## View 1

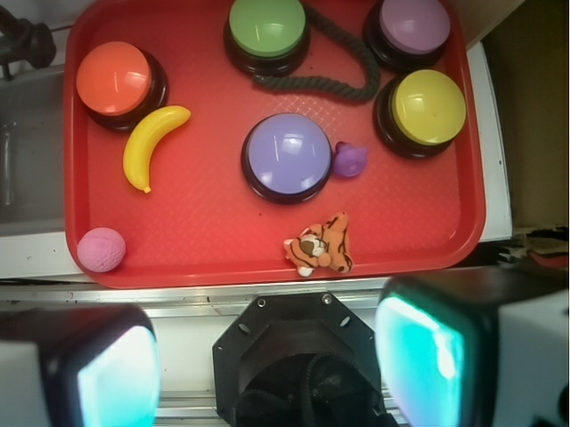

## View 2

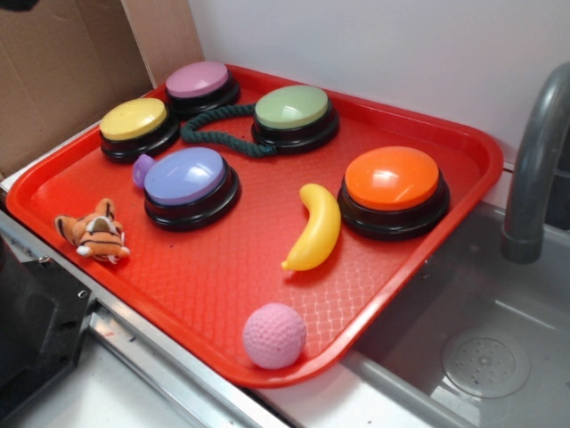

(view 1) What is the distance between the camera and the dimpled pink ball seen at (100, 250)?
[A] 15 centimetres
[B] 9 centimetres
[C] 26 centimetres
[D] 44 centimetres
C
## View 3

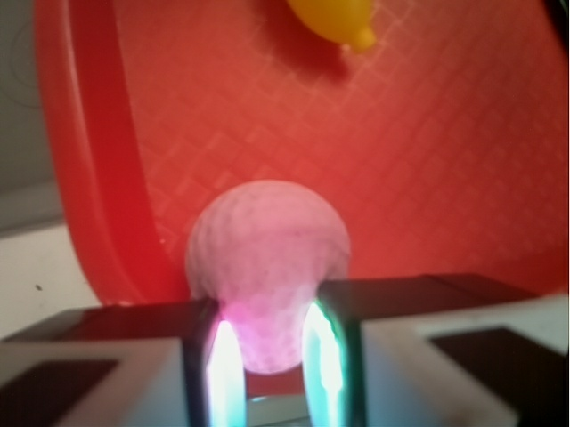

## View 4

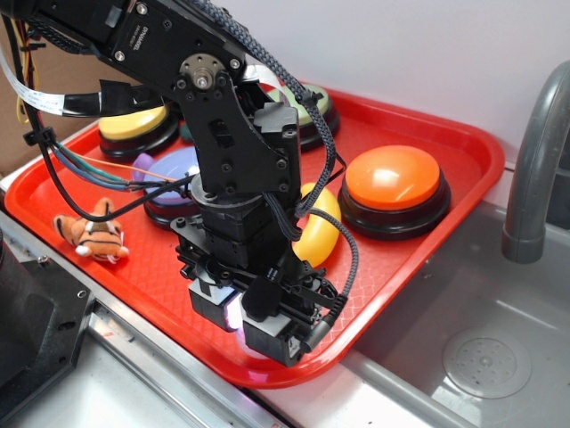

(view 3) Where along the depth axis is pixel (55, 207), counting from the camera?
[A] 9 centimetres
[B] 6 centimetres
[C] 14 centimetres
A
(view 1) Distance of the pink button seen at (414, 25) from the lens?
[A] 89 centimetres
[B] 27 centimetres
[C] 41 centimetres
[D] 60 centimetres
B
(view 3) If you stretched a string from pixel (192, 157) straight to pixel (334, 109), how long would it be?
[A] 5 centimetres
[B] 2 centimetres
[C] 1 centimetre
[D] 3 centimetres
A
